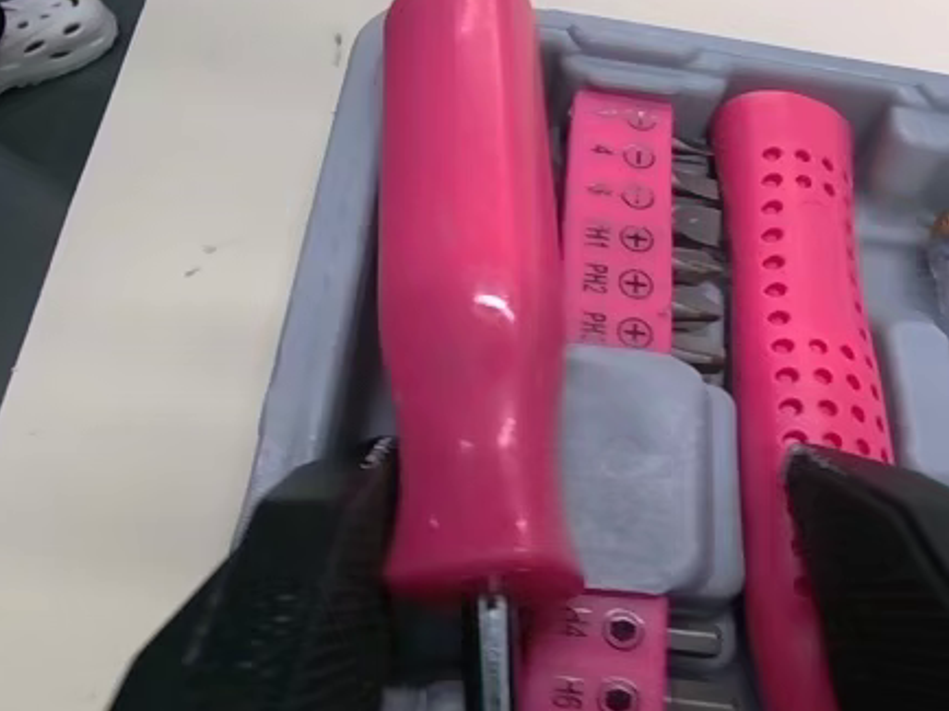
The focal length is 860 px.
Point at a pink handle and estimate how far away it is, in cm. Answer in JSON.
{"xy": [471, 267], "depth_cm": 9.9}
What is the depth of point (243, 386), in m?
0.129
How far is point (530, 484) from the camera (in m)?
0.091
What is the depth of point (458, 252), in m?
0.100
